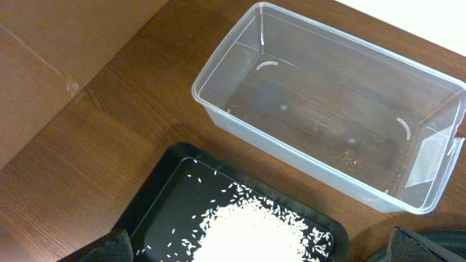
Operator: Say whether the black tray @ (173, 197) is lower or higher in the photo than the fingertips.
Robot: higher
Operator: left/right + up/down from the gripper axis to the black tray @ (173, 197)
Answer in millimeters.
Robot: left by 129 millimeters, then down by 163 millimeters
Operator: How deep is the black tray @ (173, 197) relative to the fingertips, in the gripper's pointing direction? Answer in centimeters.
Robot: 24.5 centimeters
